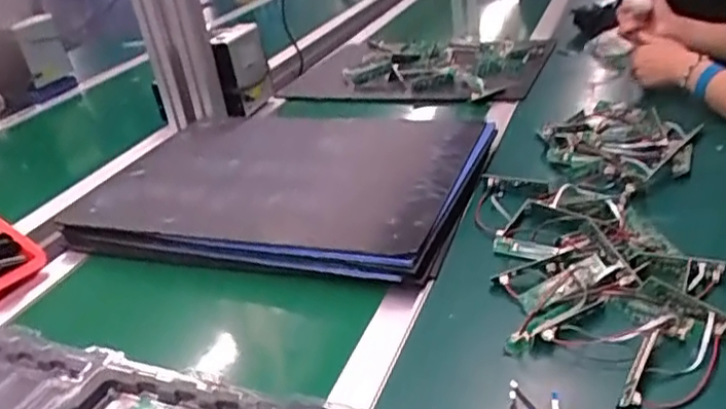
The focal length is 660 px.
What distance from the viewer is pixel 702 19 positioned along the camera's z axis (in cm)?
126.1

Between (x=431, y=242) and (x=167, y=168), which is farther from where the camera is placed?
(x=167, y=168)

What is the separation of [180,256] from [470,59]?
0.808 m

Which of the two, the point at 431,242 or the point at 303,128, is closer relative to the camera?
the point at 431,242

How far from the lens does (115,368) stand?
1.797 ft

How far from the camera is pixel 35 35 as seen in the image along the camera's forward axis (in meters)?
1.442

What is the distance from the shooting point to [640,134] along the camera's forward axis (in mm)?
935

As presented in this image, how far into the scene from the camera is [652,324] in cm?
57.5

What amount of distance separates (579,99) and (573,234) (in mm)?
541

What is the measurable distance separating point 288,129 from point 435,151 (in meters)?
0.229

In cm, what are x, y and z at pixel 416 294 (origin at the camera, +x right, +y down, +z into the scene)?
(5.6, 9.3, 68.2)

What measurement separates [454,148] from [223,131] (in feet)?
1.274

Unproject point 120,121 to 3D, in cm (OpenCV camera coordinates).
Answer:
(-63.5, -21.7, 173.4)

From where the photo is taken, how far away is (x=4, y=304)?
83.7 cm

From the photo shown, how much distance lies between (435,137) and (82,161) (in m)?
0.979

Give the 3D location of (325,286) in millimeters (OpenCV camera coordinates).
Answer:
(-41, 88, 714)

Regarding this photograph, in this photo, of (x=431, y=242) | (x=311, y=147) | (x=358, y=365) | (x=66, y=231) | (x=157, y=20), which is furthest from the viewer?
(x=157, y=20)

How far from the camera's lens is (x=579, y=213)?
0.746 m

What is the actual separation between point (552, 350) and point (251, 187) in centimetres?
46.3

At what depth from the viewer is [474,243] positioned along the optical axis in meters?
0.744

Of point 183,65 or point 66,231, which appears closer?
point 66,231

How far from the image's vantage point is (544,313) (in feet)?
2.015

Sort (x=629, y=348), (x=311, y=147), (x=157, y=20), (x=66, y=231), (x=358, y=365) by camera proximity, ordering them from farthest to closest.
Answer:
(x=157, y=20), (x=311, y=147), (x=66, y=231), (x=358, y=365), (x=629, y=348)
